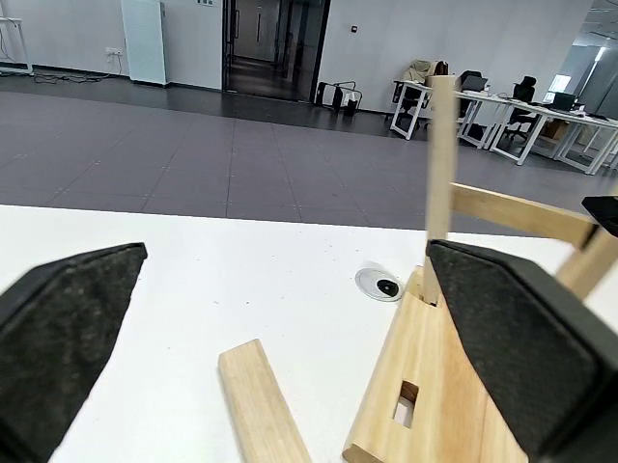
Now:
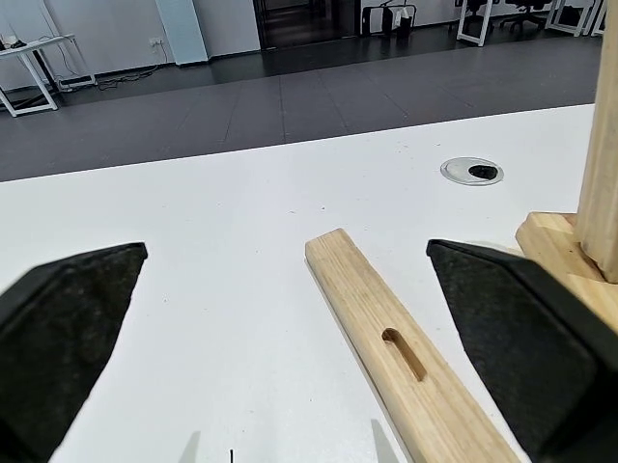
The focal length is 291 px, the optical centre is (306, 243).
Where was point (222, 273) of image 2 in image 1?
[124, 371]
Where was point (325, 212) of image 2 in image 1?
[249, 307]
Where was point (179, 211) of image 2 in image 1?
hidden
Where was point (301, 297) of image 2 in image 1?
[206, 412]
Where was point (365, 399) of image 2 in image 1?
out of view
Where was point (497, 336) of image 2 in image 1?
on the gripper
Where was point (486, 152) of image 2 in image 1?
[393, 268]
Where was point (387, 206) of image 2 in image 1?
[306, 310]
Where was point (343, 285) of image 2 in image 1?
[248, 413]
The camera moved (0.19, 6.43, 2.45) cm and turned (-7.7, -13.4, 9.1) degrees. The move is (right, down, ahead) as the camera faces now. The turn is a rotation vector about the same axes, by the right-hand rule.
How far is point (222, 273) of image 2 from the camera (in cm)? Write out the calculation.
Same point in image 1: (124, 371)
Lens distortion: small
Without the rotation = (124, 371) rotated by (7.7, 13.4, -9.1) degrees = (230, 335)
Disparity in y = 335 − 273 = 62 px
Pixels from centre = 335 − 243 = 92 px
Depth = (focal length × move down − pixels from centre × move ahead) ÷ disparity = (291 × 6.43 − 92 × 2.45) ÷ 62 = (1871.13 − 225.4) ÷ 62 = 1645.73 ÷ 62 = 26.5 cm
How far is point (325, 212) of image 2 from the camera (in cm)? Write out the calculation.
Same point in image 1: (249, 307)
Lens distortion: small
Without the rotation = (249, 307) rotated by (7.7, 13.4, -9.1) degrees = (325, 269)
Disparity in y = 269 − 212 = 57 px
Pixels from centre = 269 − 243 = 26 px
Depth = (focal length × move down − pixels from centre × move ahead) ÷ disparity = (291 × 6.43 − 26 × 2.45) ÷ 57 = (1871.13 − 63.7) ÷ 57 = 1807.43 ÷ 57 = 31.7 cm
